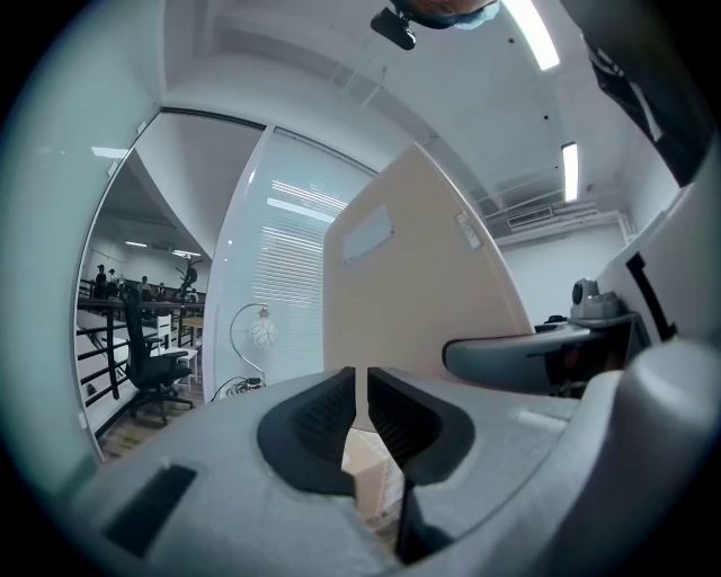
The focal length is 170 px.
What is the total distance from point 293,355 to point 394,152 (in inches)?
84.10

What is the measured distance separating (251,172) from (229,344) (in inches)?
37.61

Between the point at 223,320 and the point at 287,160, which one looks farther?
the point at 287,160

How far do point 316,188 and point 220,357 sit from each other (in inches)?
45.37

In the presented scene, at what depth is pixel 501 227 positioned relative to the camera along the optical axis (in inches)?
119.59

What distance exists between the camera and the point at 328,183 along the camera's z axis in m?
1.12

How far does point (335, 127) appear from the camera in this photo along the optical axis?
116.9cm

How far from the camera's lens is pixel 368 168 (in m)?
1.32

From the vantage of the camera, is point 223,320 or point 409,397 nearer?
point 409,397

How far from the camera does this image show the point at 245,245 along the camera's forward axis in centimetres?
77.9

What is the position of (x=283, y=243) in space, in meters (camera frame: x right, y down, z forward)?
(-0.434, -0.233, 0.901)

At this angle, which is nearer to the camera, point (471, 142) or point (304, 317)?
point (304, 317)

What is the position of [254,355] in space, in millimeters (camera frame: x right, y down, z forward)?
(-536, 358, 744)

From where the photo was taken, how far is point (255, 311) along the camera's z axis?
678 mm

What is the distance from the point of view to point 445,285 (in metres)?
0.14

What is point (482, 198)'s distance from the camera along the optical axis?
277.9 cm

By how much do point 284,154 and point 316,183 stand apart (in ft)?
1.00
